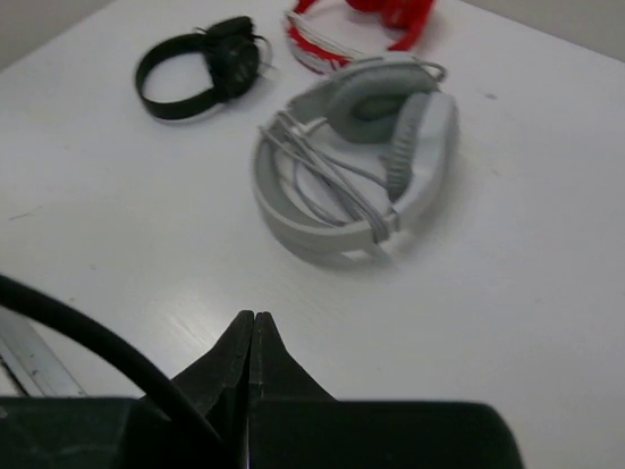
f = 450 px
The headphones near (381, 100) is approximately 8.2 in in width.
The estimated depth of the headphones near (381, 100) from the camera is 17.8 in.
